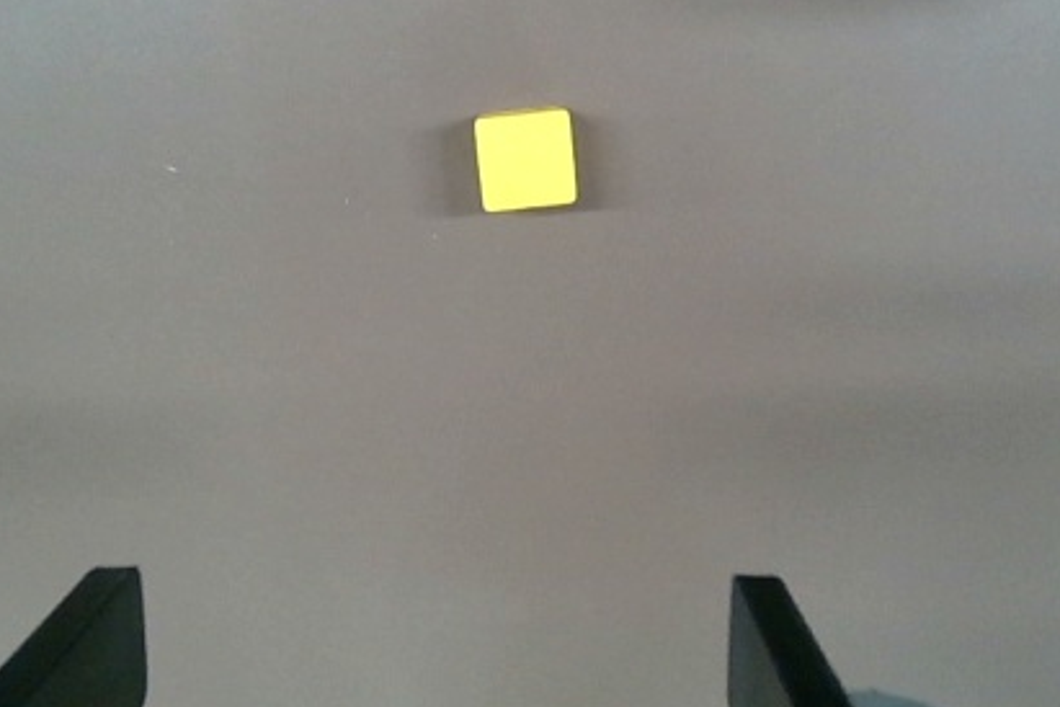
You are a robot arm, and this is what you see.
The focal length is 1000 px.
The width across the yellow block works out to 5.0 cm.
